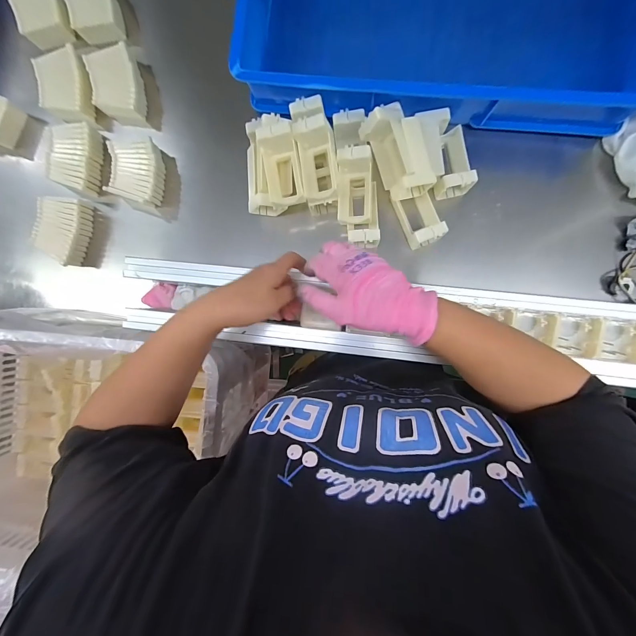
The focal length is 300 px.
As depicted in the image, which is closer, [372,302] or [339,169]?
[372,302]

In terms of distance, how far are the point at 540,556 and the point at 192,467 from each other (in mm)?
240

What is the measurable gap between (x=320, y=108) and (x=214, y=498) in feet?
1.689

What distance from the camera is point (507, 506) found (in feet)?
0.612

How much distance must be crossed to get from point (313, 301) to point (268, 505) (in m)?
0.181

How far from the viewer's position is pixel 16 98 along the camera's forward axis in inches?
29.92

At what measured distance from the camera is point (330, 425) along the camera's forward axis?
255 mm

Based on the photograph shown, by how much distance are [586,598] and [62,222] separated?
77.3cm

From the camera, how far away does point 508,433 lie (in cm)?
24.9

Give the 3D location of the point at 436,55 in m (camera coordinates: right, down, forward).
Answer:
(0.213, -0.472, 0.542)

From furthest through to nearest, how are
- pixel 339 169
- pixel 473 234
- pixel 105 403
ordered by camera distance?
pixel 473 234
pixel 339 169
pixel 105 403

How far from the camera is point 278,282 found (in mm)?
319

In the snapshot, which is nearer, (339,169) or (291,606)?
(291,606)

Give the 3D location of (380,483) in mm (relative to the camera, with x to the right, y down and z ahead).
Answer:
(45, 118, 216)

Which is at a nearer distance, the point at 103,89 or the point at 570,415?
the point at 570,415

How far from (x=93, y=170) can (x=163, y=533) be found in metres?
0.621

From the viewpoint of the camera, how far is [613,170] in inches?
19.23

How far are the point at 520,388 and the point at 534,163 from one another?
44.8 cm

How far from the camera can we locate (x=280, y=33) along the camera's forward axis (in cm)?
53.2

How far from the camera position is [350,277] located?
29.0 cm

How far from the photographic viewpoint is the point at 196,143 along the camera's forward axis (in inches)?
67.11

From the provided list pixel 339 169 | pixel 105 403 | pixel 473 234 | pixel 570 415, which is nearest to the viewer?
pixel 570 415

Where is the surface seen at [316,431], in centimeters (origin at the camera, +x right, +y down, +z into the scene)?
(-0.1, 9.4, 25.1)
